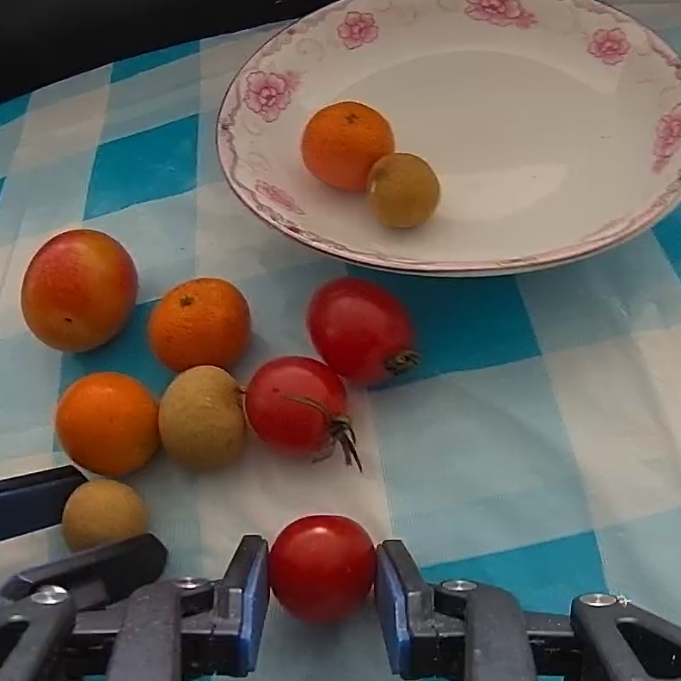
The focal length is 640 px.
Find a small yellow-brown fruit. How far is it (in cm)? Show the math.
Location: (405, 189)
Edges: (367, 190), (439, 190)
Size in the image = 439 - 367 = 72 px
Actual size ≈ 2.4 cm
Distance = focal length × actual size / size in the image = 640 × 2.4 / 72 = 21.3 cm
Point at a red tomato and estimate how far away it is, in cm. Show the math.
Location: (323, 554)
Edges: (322, 515), (322, 622)
Size in the image = 622 - 515 = 107 px
Actual size ≈ 2.4 cm
Distance = focal length × actual size / size in the image = 640 × 2.4 / 107 = 14.4 cm
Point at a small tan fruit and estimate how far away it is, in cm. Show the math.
Location: (199, 407)
Edges: (202, 365), (202, 470)
Size in the image = 470 - 365 = 105 px
Actual size ≈ 3.1 cm
Distance = focal length × actual size / size in the image = 640 × 3.1 / 105 = 18.9 cm
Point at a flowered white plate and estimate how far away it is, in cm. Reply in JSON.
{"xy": [558, 119], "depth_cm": 22.6}
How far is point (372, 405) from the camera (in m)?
0.197
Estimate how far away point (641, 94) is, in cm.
21.0
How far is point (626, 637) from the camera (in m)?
0.081
